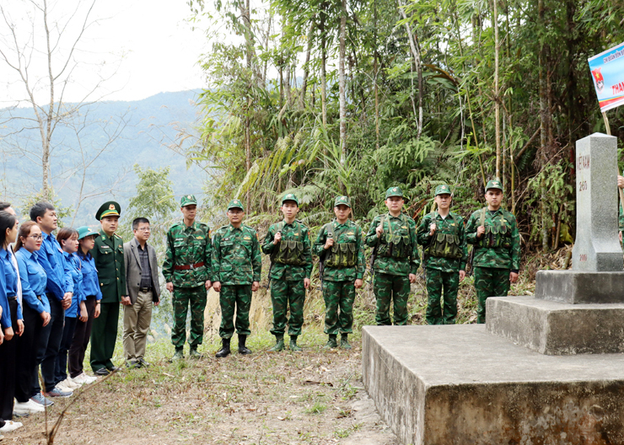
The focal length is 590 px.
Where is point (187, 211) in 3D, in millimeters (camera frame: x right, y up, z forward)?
(-1589, 143, 7523)

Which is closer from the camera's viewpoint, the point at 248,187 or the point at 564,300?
the point at 564,300

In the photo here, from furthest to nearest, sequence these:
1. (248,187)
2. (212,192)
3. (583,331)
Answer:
(212,192) > (248,187) > (583,331)

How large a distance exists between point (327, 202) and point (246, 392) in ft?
18.2

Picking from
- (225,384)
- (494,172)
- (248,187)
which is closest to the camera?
(225,384)

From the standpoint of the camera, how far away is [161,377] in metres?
6.33

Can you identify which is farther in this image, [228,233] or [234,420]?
[228,233]

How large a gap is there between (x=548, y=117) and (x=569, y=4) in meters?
1.65

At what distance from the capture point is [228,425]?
461 cm

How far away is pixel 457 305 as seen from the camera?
344 inches

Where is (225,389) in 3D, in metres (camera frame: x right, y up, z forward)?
(-0.82, -1.59, 5.74)

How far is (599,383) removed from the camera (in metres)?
3.40

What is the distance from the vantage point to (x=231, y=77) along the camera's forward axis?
491 inches

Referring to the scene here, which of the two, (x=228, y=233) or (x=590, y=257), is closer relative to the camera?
(x=590, y=257)

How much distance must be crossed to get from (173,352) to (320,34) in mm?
6358

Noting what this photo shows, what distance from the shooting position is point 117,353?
9.87m

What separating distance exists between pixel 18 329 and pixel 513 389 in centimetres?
378

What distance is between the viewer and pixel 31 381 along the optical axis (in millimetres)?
5486

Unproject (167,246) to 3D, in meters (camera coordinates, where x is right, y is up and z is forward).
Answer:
(-1.84, -0.30, 7.52)

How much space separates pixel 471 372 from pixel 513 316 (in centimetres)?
142

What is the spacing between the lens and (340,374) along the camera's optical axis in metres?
6.20

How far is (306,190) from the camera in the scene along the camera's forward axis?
10.7 meters

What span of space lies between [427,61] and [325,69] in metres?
2.09
